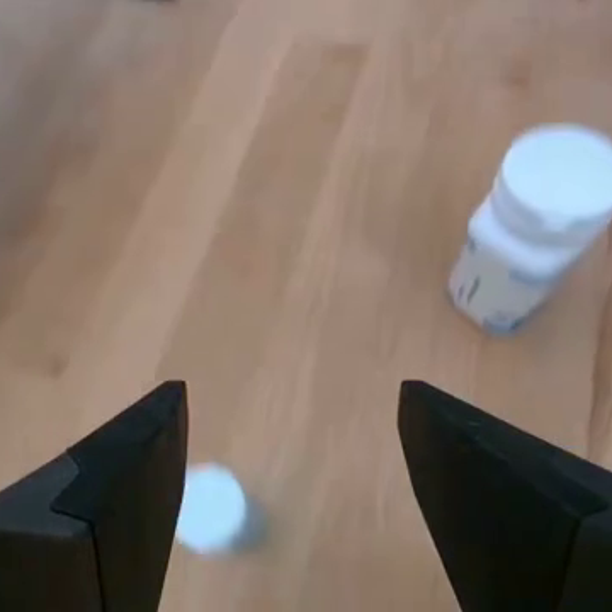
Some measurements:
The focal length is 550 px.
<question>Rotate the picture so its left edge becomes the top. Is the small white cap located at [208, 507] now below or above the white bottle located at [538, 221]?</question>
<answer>above</answer>
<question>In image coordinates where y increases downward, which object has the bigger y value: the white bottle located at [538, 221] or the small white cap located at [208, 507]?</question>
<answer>the small white cap</answer>
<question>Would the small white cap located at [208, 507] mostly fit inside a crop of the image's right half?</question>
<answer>no</answer>
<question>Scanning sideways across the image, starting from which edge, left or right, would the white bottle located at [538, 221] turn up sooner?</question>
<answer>right</answer>
